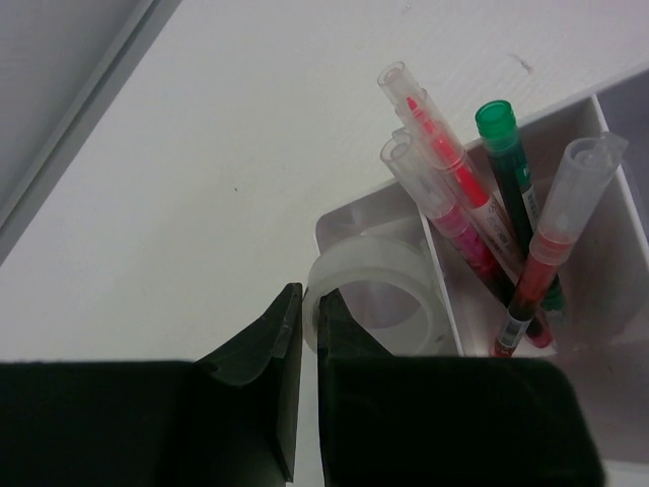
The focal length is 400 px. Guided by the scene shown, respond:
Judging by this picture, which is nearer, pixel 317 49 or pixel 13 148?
pixel 317 49

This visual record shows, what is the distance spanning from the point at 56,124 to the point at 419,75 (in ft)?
0.999

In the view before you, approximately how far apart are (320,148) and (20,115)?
0.864 ft

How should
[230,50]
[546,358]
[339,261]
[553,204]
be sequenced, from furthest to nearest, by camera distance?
[230,50]
[546,358]
[339,261]
[553,204]

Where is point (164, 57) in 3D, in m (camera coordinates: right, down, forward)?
(-0.115, -0.135, 0.277)

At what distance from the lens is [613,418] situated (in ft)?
0.407

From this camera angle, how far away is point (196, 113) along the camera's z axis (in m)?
0.268

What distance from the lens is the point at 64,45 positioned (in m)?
0.303

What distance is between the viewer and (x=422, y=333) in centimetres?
15.8

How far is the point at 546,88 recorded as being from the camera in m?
0.199

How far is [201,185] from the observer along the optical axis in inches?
10.43

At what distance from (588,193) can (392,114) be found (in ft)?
0.486

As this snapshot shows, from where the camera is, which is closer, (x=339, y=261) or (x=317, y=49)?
(x=339, y=261)

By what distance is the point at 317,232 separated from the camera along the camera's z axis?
0.539 feet

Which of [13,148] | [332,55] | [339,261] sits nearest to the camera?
[339,261]

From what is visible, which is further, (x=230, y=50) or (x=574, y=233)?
(x=230, y=50)

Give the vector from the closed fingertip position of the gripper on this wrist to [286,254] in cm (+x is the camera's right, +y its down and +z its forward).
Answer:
(-1.9, -1.3, 9.4)

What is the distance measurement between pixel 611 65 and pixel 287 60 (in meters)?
0.175

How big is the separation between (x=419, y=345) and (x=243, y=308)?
12.9 cm

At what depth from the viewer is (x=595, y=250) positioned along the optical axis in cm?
11.9

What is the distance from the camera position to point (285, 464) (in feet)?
0.304

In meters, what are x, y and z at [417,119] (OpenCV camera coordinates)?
(0.023, -0.034, 0.103)

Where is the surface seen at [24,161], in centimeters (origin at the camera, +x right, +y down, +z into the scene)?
(-26.4, -7.6, 34.2)

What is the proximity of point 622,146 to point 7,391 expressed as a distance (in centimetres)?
11.4

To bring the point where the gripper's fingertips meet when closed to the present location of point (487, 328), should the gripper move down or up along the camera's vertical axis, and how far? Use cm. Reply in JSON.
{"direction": "down", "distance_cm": 2.1}

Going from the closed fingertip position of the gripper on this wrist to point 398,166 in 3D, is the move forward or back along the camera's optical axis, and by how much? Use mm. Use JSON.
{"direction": "back", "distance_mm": 37}

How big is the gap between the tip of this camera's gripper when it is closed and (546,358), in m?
0.125
